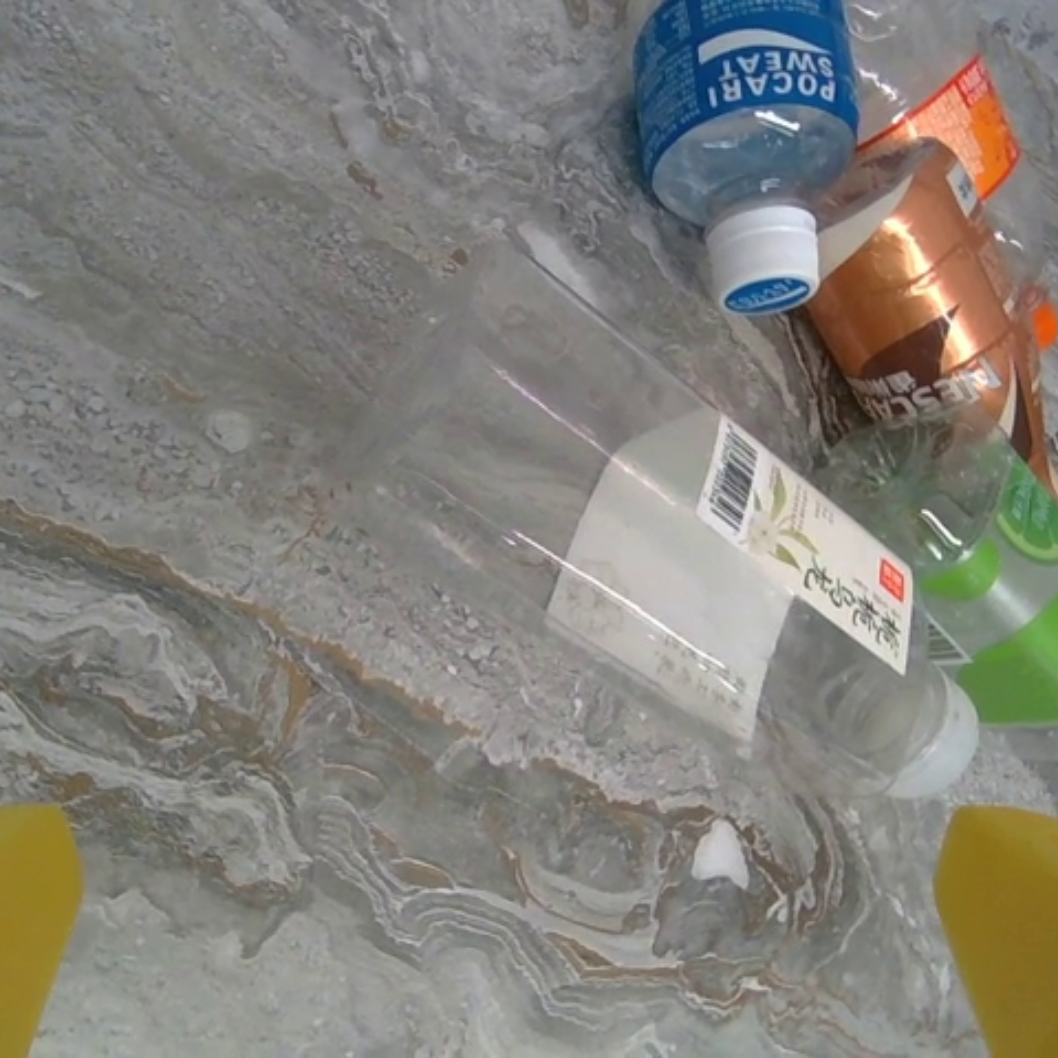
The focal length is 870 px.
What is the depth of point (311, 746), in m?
0.199
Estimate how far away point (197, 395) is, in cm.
20.2
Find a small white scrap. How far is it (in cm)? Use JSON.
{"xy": [719, 858], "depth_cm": 24.8}
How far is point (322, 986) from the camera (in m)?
0.190
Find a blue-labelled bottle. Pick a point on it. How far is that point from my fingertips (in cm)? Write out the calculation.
Where the fingertips would meet: at (505, 855), depth ≈ 9.3 cm
Blue-labelled bottle: at (743, 82), depth ≈ 23.6 cm
Forward = object depth - fingertip depth = 23.6 - 9.3 = 14.3 cm
Right of the fingertips ≈ 6.7 cm
Down from the fingertips ≈ -15.8 cm
Total distance = √(forward² + right² + down²) = √(14.3² + 6.7² + (-15.8)²) = 22.3 cm
